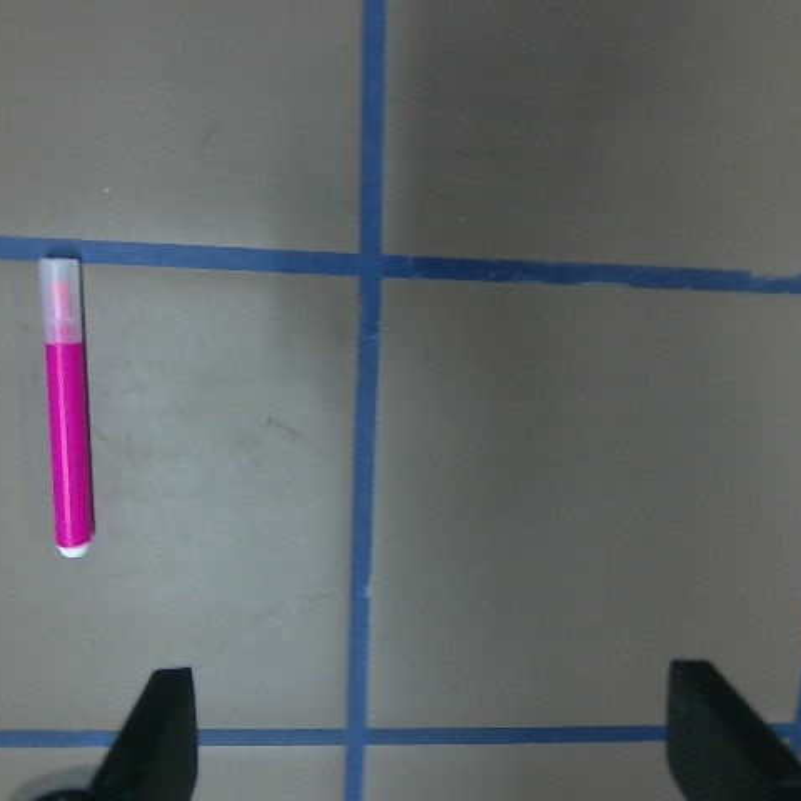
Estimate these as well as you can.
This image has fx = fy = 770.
Can you estimate how long the pen seen at x=69, y=409 is? Measure in inches. Spell it out. It may not be in the frame, in which case answer "unknown".
Answer: five inches
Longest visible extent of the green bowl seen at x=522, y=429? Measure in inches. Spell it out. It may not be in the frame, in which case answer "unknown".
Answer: unknown
